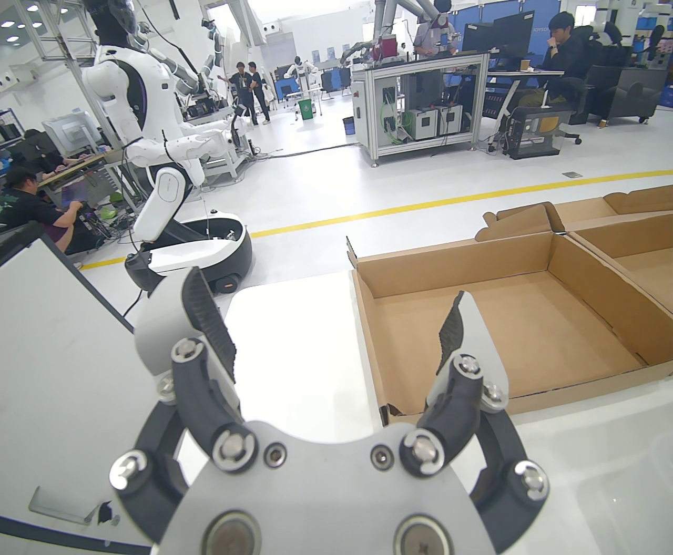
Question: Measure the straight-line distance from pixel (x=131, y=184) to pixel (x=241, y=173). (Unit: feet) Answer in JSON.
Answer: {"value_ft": 4.3}

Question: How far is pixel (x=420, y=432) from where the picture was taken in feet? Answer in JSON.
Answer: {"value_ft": 0.2}

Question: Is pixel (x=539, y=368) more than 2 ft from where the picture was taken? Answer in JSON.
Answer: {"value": false}

